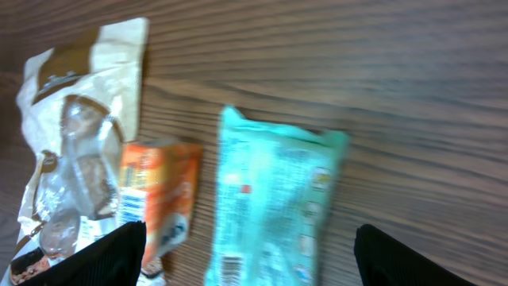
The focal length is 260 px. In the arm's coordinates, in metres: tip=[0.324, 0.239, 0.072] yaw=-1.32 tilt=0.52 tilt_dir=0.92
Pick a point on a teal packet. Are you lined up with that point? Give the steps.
Teal packet: at (279, 160)
Where the gripper would land: (284, 201)
Error right in the image ≈ -0.002 m
Error up in the image ≈ 0.024 m
Image right, in the arm's axes = (cos(yaw), sin(yaw)) = (cos(-1.32), sin(-1.32)) = (0.248, -0.969)
Image up, in the arm's axes = (-sin(yaw), cos(yaw)) = (0.969, 0.248)
Move = error right · image right + error up · image up = -0.002 · (0.248, -0.969) + 0.024 · (0.969, 0.248) = (0.023, 0.008) m
Goal = tip + move = (0.324, 0.239) + (0.023, 0.008) = (0.347, 0.247) m
Length of the move = √(0.023² + 0.008²) = 0.024 m
Lined up (within 0.02 m)? 0.024 ≥ 0.02, so no
